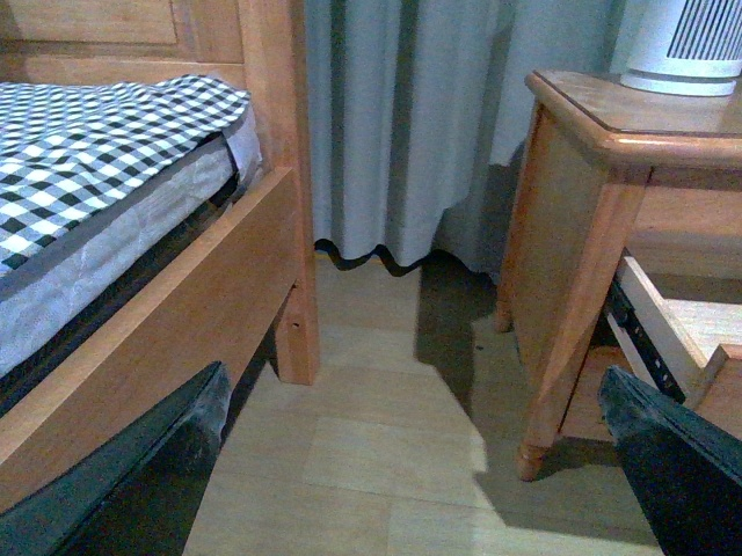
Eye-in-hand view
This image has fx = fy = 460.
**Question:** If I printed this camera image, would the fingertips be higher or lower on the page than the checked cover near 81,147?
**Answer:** Lower.

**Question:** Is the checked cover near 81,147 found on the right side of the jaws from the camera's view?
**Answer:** Nope.

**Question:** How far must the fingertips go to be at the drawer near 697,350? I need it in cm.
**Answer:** 32.3

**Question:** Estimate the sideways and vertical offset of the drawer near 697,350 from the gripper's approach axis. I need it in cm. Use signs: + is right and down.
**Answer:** [22.7, 13.7]

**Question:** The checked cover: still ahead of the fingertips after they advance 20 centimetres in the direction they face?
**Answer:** Yep.

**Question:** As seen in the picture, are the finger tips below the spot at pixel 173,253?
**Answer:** Yep.

